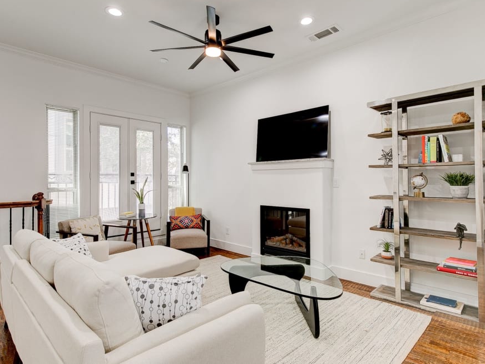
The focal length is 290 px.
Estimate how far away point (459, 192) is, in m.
2.66
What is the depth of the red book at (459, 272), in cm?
259.3
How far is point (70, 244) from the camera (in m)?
2.53
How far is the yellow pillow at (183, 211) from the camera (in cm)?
518.4
